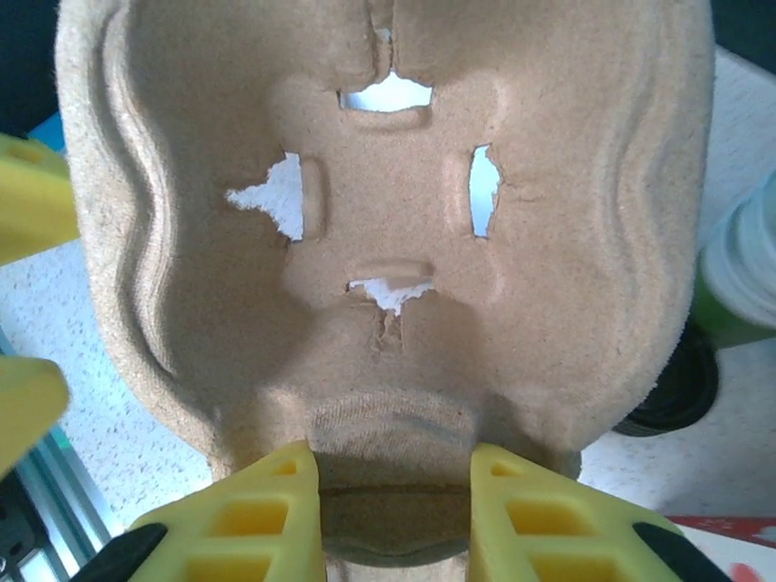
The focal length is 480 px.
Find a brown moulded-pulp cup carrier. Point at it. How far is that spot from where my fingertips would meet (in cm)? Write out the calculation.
Where the fingertips would meet: at (396, 472), depth ≈ 9.3 cm
Brown moulded-pulp cup carrier: at (388, 241), depth ≈ 12.0 cm
Ahead = object depth - fingertip depth = 12.0 - 9.3 = 2.7 cm
Right of the fingertips ≈ -0.2 cm
Down from the fingertips ≈ -4.8 cm
Straight-line distance = sqrt(ahead^2 + right^2 + down^2) = sqrt(2.7^2 + (-0.2)^2 + (-4.8)^2) = 5.5 cm
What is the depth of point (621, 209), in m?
0.080
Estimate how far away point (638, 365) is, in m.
0.083
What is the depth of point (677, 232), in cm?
7.9
